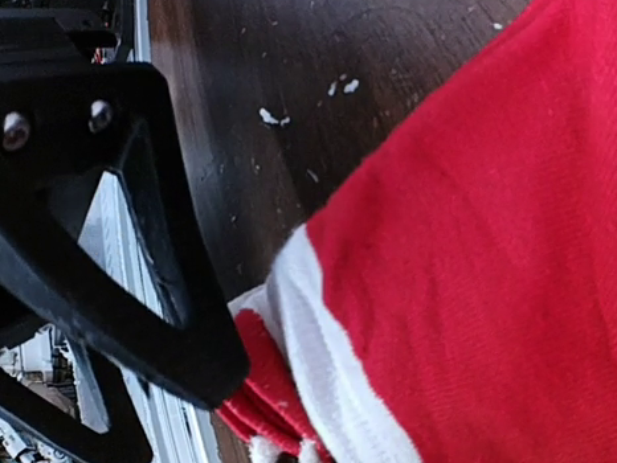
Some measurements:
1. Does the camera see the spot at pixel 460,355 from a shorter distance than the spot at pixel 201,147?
yes
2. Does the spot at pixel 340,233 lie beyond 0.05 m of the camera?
yes
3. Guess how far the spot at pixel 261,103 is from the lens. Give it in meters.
0.130
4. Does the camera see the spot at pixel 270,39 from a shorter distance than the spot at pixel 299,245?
no
